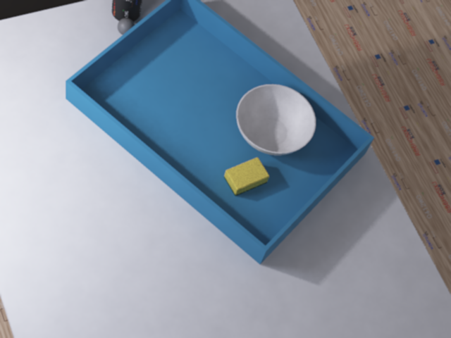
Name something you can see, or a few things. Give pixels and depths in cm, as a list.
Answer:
- bowl [275,119]: 228.9 cm

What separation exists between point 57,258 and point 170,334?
29.3 centimetres

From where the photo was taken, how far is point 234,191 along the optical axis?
7.118 feet

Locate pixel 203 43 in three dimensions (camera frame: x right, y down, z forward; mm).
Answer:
(-55, -311, 2370)

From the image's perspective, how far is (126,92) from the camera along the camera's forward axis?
2.269 m

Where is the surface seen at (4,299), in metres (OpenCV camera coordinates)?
(-0.458, 0.271, 1.989)

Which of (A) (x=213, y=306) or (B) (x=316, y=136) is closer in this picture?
(A) (x=213, y=306)

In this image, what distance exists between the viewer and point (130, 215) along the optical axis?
6.960 ft

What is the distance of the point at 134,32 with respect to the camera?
228.1cm

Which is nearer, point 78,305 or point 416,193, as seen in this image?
point 78,305

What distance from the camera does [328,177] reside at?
2237mm

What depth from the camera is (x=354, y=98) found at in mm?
3132

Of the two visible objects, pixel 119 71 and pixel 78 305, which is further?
pixel 119 71

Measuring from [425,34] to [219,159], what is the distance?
1.365 metres

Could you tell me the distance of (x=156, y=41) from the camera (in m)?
2.351

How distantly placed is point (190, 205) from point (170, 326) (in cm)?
28.7

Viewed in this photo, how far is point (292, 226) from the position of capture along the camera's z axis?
83.46 inches

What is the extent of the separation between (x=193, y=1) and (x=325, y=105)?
41.9 centimetres
